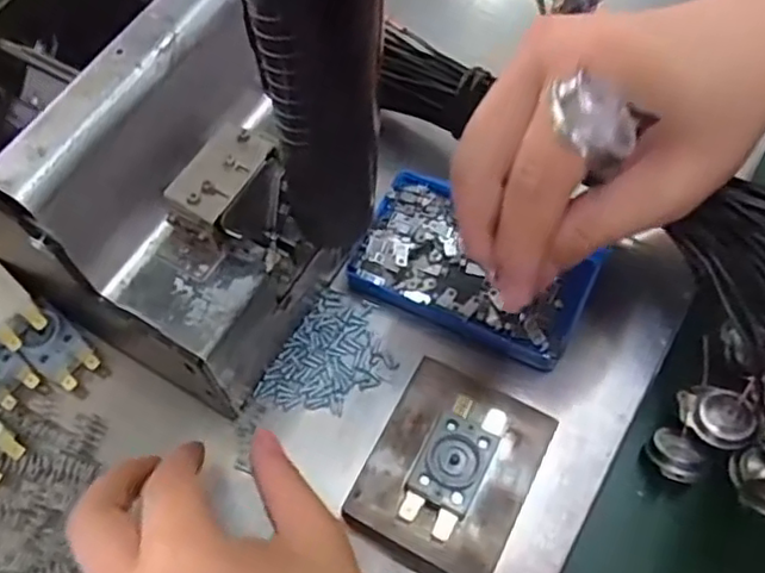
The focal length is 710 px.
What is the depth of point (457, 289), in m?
0.355
